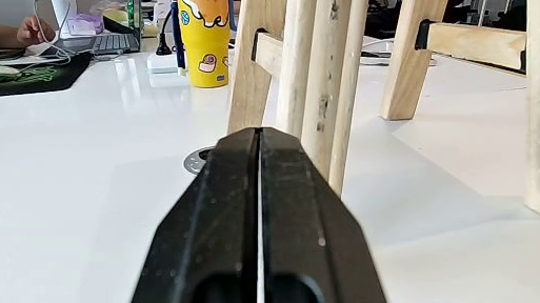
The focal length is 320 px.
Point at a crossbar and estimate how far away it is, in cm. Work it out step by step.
Position in the image: (476, 42)
Edges: (469, 60), (476, 27)
Span in pixels = √((476 − 469)² + (60 − 27)²) = 34 px
Actual span ≈ 2.5 cm
Depth = focal length × actual span / span in pixels = 320 × 2.5 / 34 = 23.5 cm
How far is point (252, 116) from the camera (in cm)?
30.0
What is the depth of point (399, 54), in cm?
34.5
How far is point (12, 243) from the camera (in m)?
0.204
